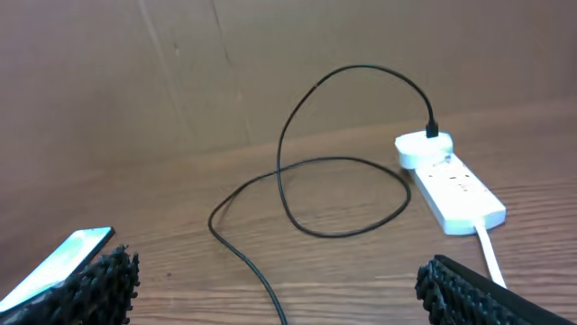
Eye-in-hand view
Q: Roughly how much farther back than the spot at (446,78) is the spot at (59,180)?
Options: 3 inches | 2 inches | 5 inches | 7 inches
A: 7 inches
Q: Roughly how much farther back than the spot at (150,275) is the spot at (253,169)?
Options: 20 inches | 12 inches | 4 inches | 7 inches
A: 7 inches
